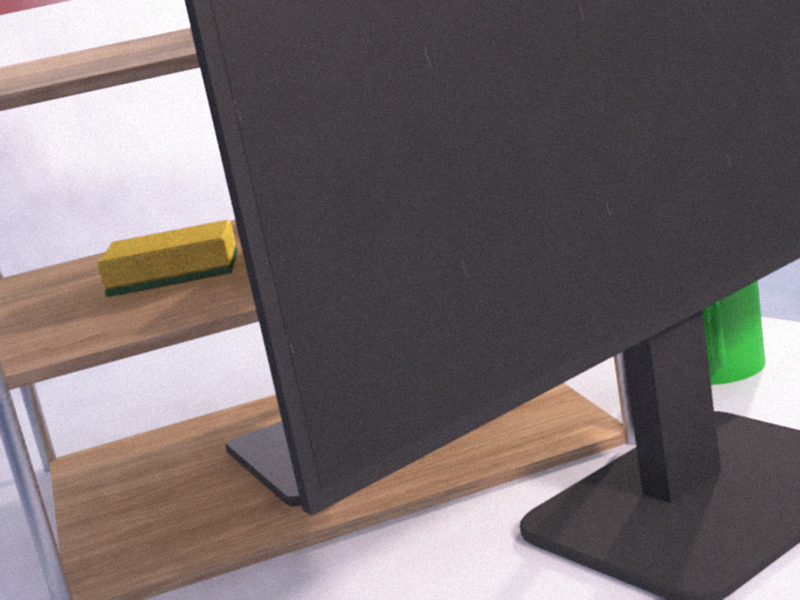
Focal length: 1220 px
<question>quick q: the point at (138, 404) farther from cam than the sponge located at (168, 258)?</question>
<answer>yes</answer>
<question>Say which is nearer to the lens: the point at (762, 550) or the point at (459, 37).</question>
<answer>the point at (459, 37)</answer>
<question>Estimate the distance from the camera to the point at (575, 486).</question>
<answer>roughly 87.6 cm</answer>
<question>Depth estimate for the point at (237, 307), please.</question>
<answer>roughly 84.3 cm</answer>
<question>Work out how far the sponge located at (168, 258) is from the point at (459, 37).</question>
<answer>roughly 36.3 cm</answer>
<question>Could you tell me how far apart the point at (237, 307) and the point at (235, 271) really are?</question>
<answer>roughly 9.8 cm</answer>
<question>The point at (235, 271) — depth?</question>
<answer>roughly 93.6 cm</answer>
